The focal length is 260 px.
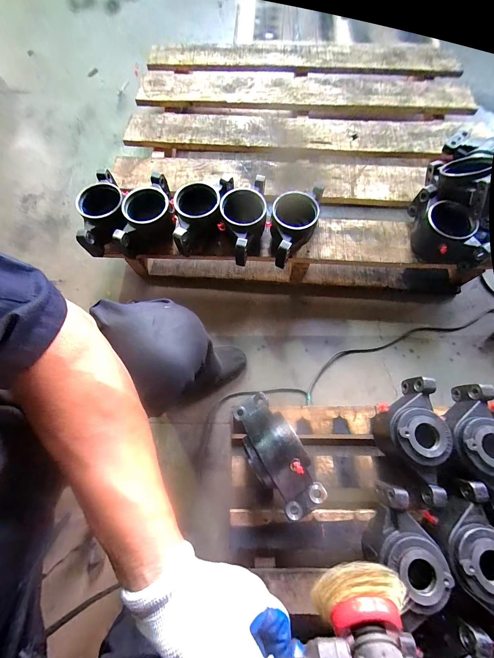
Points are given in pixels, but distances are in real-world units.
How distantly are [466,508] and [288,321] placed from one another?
54.7 centimetres

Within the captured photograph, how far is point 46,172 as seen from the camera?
105.1 centimetres

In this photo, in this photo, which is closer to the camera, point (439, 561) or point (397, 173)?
point (439, 561)

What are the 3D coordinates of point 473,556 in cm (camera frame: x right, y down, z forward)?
(37.1, 37.3, 42.1)

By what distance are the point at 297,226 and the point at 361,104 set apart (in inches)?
27.62

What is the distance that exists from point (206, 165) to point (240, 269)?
0.341m

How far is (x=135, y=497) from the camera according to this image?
0.200 m

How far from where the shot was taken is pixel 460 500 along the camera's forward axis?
48.3 centimetres

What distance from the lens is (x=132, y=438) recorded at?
21.4 centimetres

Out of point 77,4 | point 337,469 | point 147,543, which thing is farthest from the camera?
point 77,4

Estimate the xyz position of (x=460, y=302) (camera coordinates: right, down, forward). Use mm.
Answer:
(656, -81, 793)

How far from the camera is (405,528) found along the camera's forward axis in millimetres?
447

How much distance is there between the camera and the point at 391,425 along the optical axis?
502 millimetres

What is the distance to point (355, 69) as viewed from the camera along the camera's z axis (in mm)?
1043

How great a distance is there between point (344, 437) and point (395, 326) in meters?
0.357

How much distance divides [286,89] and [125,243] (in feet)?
3.072

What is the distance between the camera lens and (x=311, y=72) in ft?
3.442

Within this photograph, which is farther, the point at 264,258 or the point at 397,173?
the point at 397,173

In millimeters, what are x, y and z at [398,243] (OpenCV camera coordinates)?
(416, -235, 710)

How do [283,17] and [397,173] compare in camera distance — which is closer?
[397,173]

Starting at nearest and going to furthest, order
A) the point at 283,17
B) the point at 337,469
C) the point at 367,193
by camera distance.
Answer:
the point at 337,469 < the point at 367,193 < the point at 283,17

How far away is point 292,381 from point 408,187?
0.694 m

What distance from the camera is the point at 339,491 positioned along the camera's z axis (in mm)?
636
